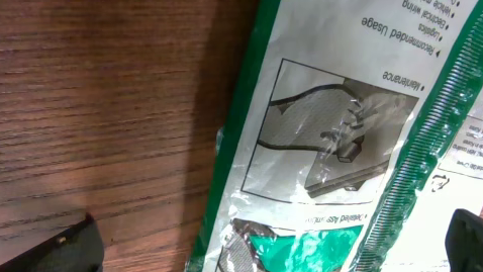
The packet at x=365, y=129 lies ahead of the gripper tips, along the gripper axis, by 1.8 cm.
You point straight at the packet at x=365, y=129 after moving 3.2 cm right and 2.5 cm up.
